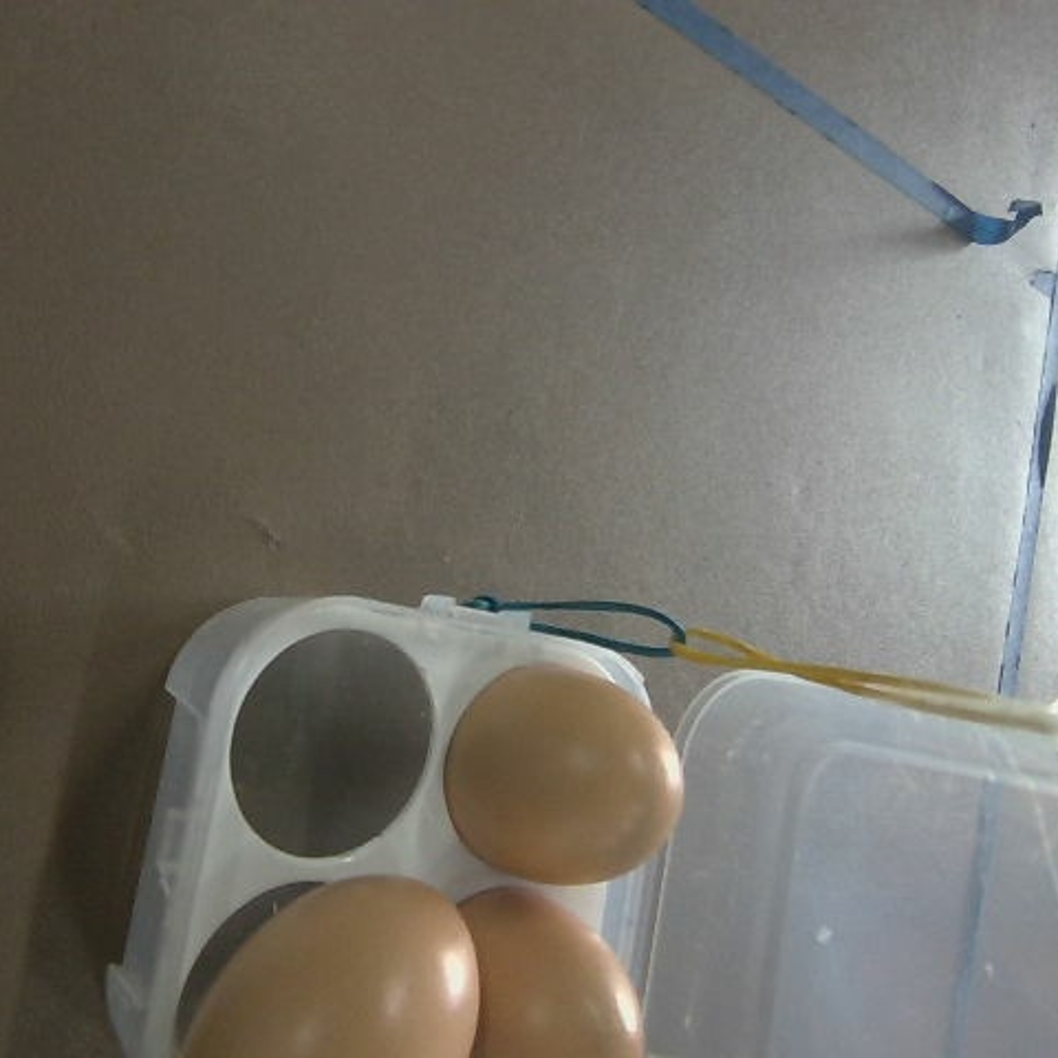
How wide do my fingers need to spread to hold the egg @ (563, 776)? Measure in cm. 5 centimeters
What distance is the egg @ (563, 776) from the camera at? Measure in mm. 193 millimeters
